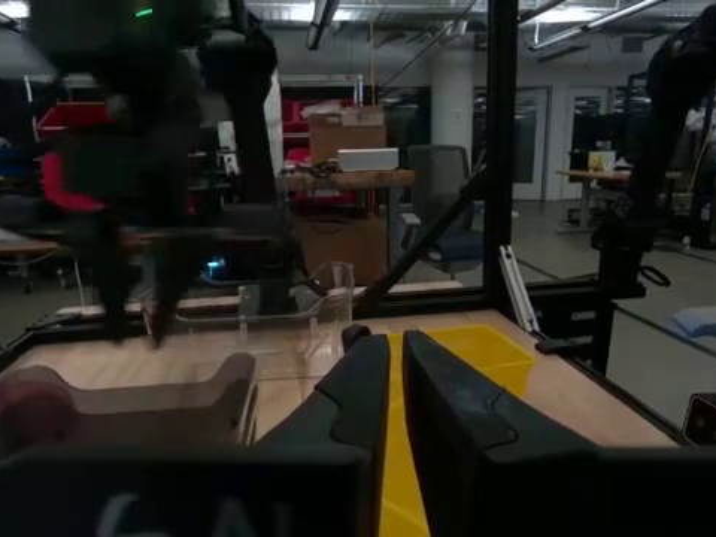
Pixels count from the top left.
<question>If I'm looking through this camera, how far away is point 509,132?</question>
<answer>78 cm.</answer>
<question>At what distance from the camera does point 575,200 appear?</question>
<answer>520 cm.</answer>
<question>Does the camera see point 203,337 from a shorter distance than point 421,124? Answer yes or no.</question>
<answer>Yes.</answer>
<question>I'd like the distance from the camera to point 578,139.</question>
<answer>516 cm.</answer>
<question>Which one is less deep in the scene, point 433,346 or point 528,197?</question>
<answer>Point 433,346.</answer>
